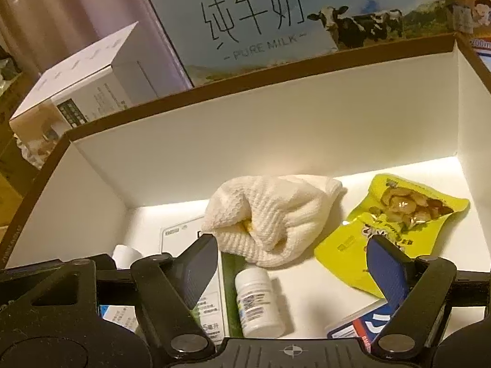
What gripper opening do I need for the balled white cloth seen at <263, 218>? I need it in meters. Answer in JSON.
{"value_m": 0.089}
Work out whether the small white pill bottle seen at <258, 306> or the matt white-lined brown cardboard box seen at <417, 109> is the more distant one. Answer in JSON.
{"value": "matt white-lined brown cardboard box"}
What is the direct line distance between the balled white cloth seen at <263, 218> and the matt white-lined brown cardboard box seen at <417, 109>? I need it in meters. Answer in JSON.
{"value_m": 0.138}
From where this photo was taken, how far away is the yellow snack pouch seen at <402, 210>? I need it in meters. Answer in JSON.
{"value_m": 0.246}
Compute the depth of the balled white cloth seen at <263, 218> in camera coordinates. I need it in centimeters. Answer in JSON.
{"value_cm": 24.0}
